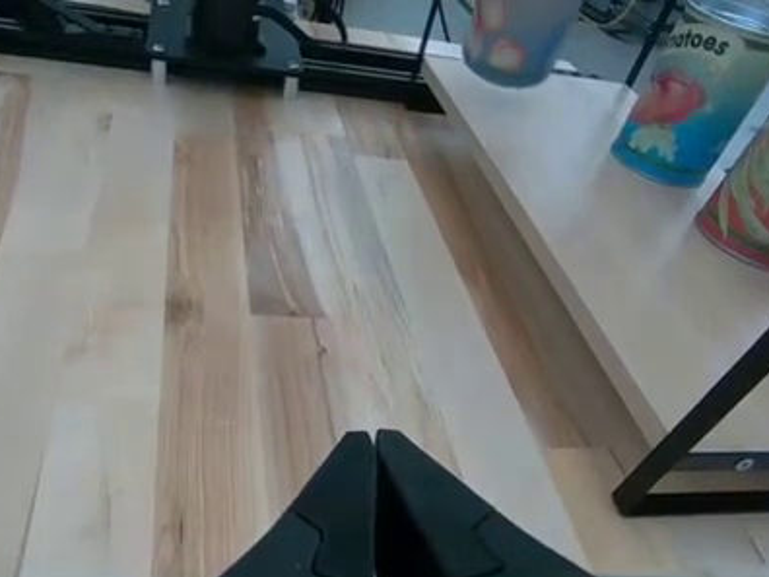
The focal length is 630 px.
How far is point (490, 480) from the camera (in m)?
0.28
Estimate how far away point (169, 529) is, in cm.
23.6
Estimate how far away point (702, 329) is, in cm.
31.5
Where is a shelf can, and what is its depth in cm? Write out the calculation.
Pixel: (729, 45)
Edge pixels: (656, 60), (743, 118)
Apparent size = √((743 − 656)² + (118 − 60)²) = 105 px
True size ≈ 6.6 cm
Depth = focal length × true size / apparent size = 630 × 6.6 / 105 = 39.6 cm
